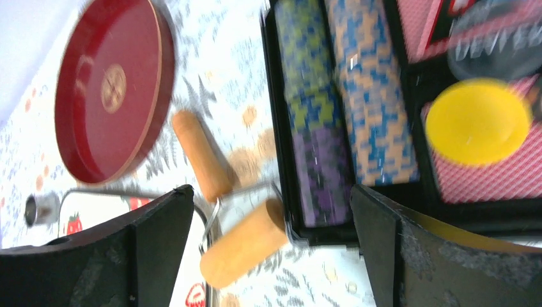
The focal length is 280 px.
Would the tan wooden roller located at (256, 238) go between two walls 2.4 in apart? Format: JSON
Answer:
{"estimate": true}
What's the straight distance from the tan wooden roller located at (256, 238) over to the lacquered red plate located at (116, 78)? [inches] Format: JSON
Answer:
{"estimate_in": 14.1}
